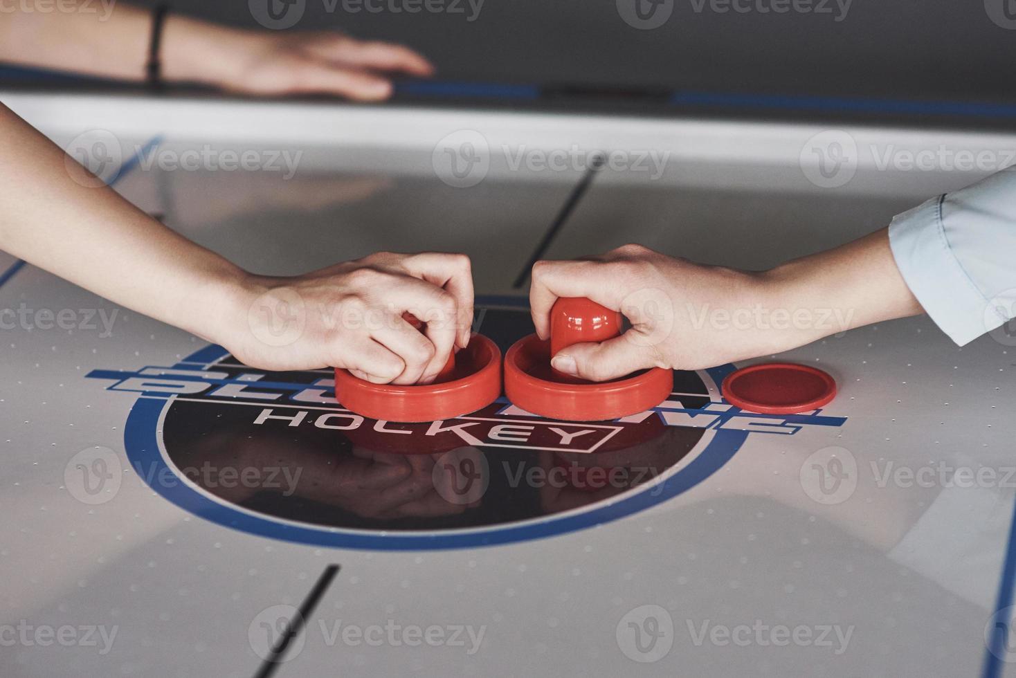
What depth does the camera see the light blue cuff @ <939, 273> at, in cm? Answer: I'd estimate 97.5 centimetres.
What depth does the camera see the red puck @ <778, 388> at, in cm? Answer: I'd estimate 102.4 centimetres.
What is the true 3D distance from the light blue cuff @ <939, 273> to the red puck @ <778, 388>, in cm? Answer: Estimated: 11.3 centimetres.
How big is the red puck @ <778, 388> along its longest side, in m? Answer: My estimate is 0.065 metres.
